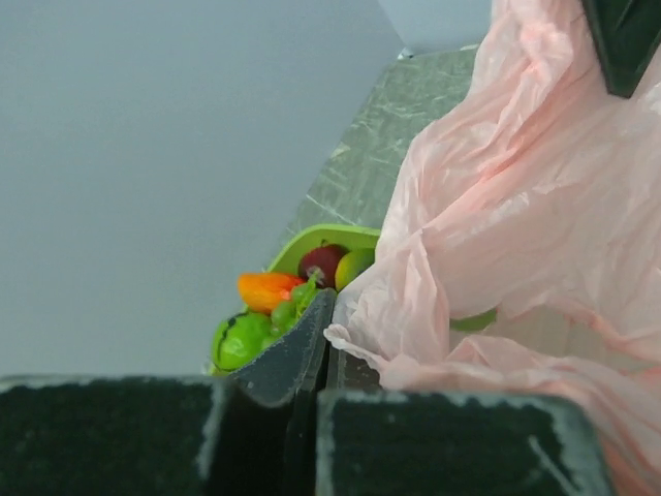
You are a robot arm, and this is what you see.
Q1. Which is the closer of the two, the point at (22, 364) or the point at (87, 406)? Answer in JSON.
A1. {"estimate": "point at (87, 406)"}

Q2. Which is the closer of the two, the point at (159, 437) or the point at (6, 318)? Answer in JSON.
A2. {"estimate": "point at (159, 437)"}

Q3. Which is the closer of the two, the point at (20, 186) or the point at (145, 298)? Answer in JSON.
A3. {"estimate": "point at (20, 186)"}

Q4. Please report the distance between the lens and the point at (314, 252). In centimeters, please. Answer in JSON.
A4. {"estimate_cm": 57.2}

